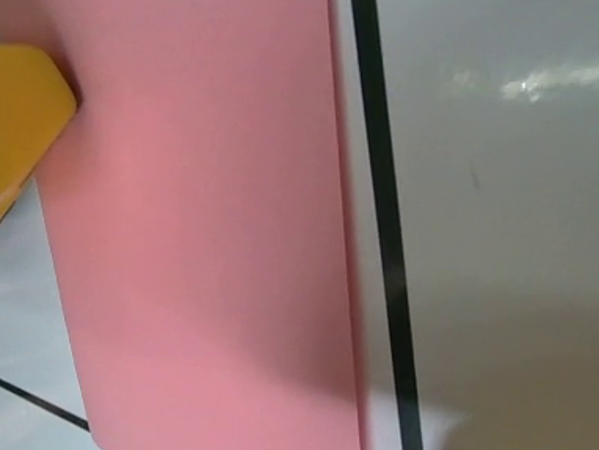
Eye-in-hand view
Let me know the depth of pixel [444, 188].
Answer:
Approx. 81mm
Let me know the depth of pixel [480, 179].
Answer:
Approx. 77mm
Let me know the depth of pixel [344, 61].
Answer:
Approx. 86mm
